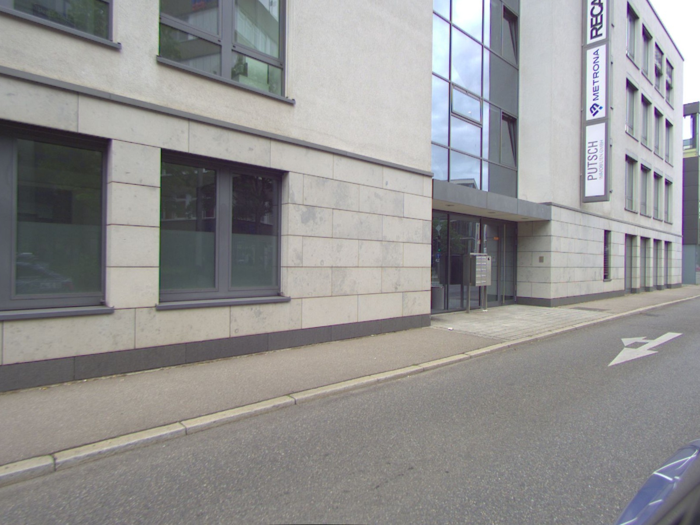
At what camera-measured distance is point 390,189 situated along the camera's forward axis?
28.8 feet

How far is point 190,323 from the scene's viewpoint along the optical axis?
5.78 meters

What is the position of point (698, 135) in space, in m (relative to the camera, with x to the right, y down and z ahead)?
(27.12, -9.52, 35.89)

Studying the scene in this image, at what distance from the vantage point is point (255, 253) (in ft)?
22.4

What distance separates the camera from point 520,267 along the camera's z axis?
50.5 ft

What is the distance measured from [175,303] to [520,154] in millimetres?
13311

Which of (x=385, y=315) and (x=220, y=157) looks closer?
(x=220, y=157)

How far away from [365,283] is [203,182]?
61.0ft

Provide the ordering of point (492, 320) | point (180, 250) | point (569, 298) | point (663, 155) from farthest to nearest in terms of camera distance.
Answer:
1. point (663, 155)
2. point (569, 298)
3. point (492, 320)
4. point (180, 250)

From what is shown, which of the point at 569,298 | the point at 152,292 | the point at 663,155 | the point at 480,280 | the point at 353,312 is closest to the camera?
the point at 152,292

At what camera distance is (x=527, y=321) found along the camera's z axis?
10.8m

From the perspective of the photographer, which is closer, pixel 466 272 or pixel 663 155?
pixel 466 272

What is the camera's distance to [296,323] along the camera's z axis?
279 inches

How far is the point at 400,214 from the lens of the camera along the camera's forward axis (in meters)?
9.00

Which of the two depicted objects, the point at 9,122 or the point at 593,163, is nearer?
the point at 9,122

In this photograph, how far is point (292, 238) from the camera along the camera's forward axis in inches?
277

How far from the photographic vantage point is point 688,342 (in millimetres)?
8835

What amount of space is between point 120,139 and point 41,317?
2195 mm

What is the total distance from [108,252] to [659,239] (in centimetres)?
2953

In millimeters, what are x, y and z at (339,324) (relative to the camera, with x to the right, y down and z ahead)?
(-193, 1066, 7784)

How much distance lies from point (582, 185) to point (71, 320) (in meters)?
16.9

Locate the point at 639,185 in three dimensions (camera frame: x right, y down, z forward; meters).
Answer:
(14.07, -3.61, 22.27)

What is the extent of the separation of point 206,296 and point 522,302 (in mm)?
12067
